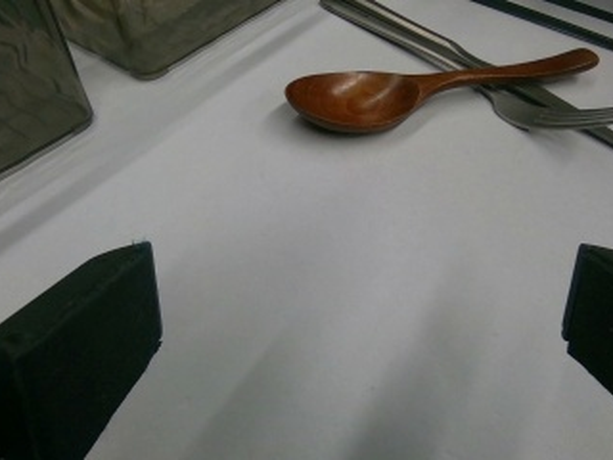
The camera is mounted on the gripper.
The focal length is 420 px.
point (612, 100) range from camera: 8.9 in
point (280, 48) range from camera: 9.3 in
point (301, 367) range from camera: 5.3 in
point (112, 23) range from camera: 7.7 in
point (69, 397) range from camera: 2.5 in
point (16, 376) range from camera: 2.1 in
